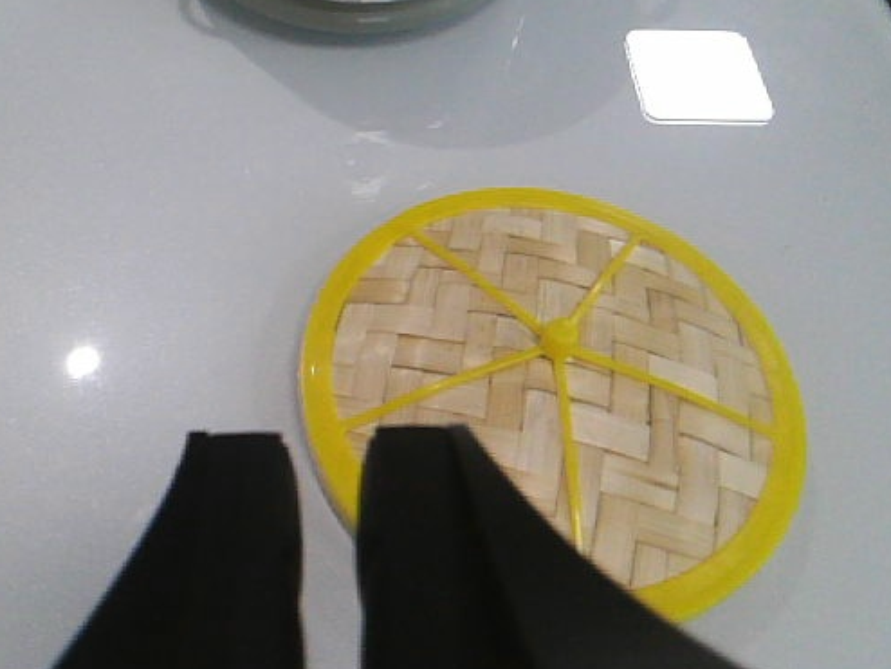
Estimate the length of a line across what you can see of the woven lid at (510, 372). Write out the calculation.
Actual span ≈ 21.7 cm
Edges: (312, 314), (803, 459)
Span in the image = sqrt((803 - 312)^2 + (459 - 314)^2) = 512 px
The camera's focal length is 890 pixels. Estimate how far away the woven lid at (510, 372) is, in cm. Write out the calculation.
Depth = focal length * actual span / span in the image = 890 * 21.7 / 512 = 37.7 cm
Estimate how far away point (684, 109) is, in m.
0.53
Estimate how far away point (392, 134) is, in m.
0.51
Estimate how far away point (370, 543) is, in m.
0.10
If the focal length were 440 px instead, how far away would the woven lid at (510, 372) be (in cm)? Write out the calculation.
Depth = focal length * actual span / span in the image = 440 * 21.7 / 512 = 18.6 cm
